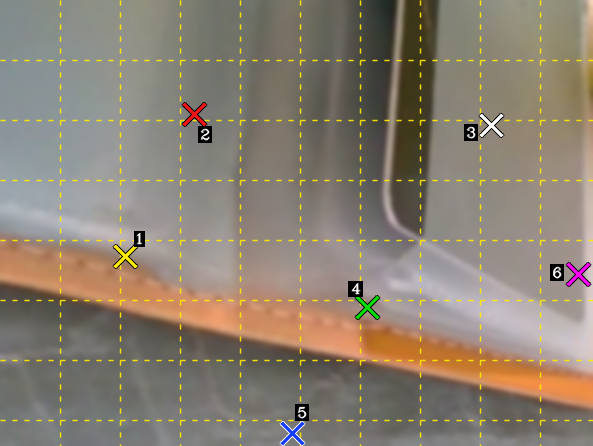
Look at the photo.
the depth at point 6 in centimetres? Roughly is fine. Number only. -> 12
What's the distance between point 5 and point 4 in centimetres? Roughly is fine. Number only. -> 2
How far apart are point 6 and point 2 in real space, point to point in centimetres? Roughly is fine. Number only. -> 7
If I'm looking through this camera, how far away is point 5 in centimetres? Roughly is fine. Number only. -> 10
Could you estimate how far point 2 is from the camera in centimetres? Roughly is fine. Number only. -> 9
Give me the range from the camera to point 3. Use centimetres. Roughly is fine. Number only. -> 11
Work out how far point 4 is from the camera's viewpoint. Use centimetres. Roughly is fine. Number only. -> 10
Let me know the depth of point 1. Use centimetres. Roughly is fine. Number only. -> 8
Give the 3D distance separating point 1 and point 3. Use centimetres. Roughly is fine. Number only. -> 5
